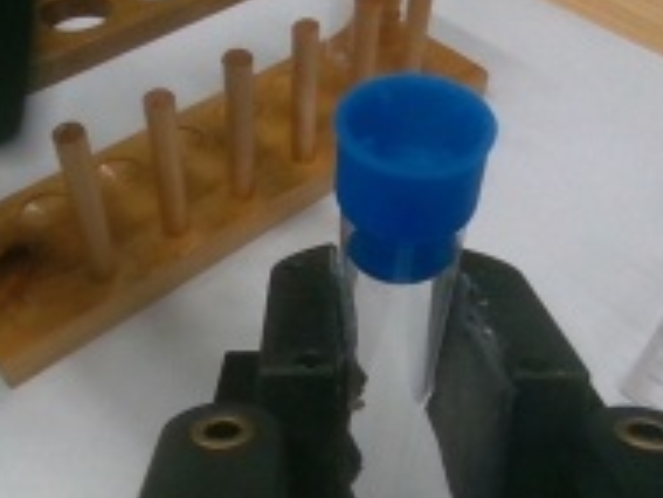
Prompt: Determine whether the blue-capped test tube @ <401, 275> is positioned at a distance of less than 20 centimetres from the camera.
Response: yep

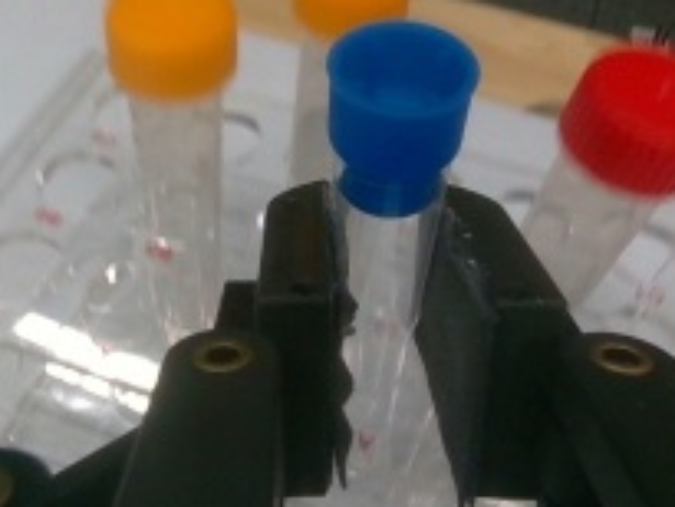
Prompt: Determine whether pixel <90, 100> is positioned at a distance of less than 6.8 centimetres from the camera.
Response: nope

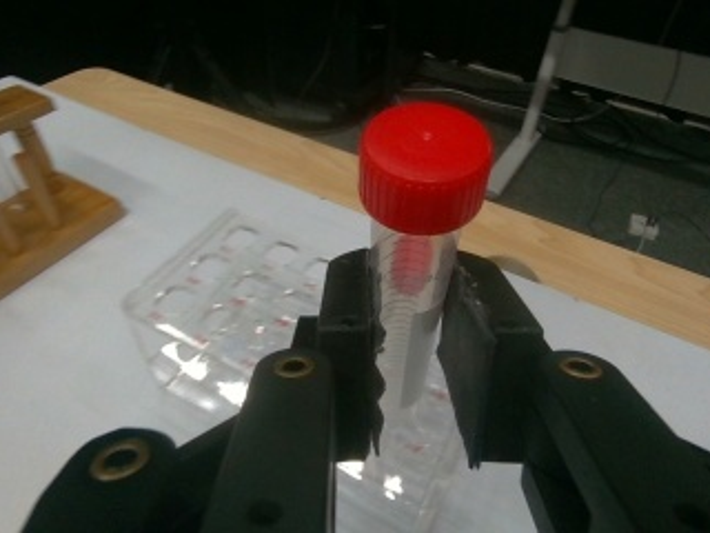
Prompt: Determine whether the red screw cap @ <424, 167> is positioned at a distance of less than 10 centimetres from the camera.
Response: yep

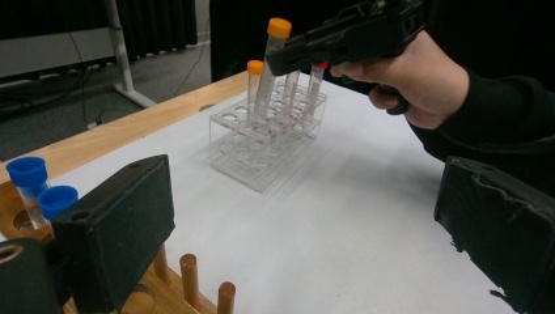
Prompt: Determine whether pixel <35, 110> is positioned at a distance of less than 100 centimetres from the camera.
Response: nope

